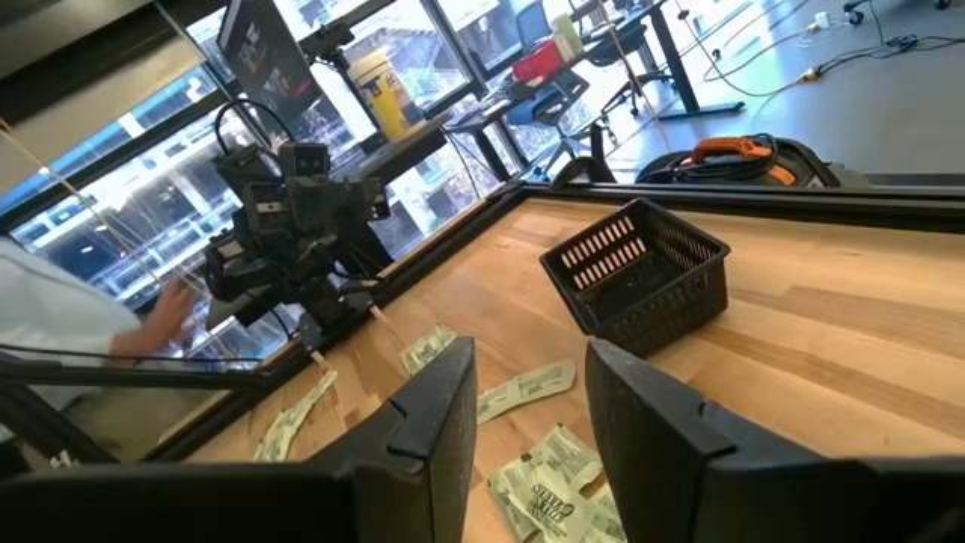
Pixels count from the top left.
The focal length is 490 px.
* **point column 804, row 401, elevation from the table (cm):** 0.0
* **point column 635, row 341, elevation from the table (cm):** 2.2
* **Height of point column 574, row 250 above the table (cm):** 4.2
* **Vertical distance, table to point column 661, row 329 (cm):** 1.9
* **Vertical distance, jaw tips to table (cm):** 18.5
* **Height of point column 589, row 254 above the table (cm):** 3.1
